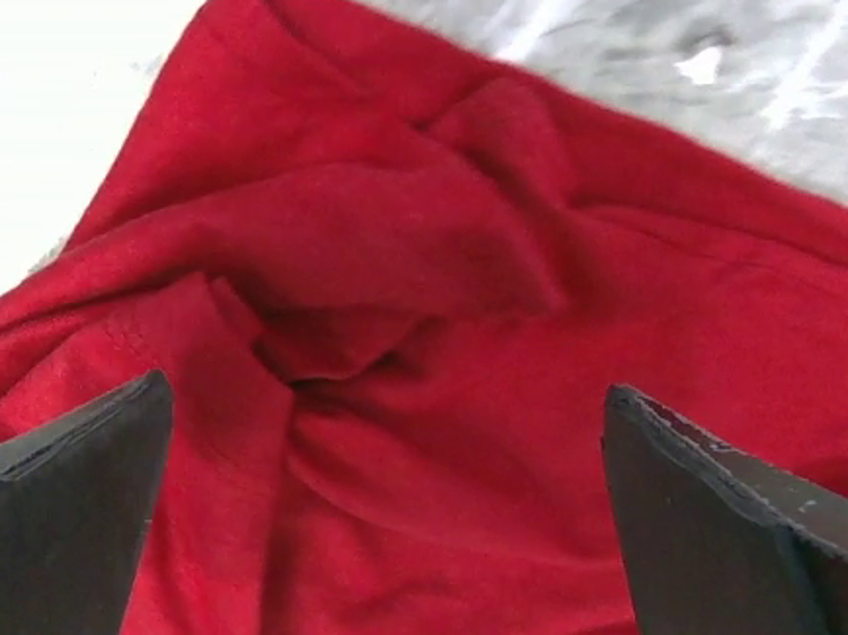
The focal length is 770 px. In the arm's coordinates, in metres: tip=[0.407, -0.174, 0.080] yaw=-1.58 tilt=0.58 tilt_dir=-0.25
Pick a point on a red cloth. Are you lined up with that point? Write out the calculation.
Red cloth: at (389, 254)
Where the gripper would land: (364, 313)
Offset right in the image ≈ 0.007 m
Offset up in the image ≈ 0.016 m
Image right, in the arm's axes = (cos(yaw), sin(yaw)) = (cos(-1.58), sin(-1.58)) = (-0.009, -1.000)
Image up, in the arm's axes = (-sin(yaw), cos(yaw)) = (1.000, -0.009)
Move = offset right × image right + offset up × image up = 0.007 × (-0.009, -1.000) + 0.016 × (1.000, -0.009) = (0.016, -0.007) m
New position = tip + move = (0.407, -0.174) + (0.016, -0.007) = (0.423, -0.181) m
Distance to move = √(0.016² + (-0.007)²) = 0.017 m
Lined up (within 0.02 m)? 0.017 < 0.02, so yes
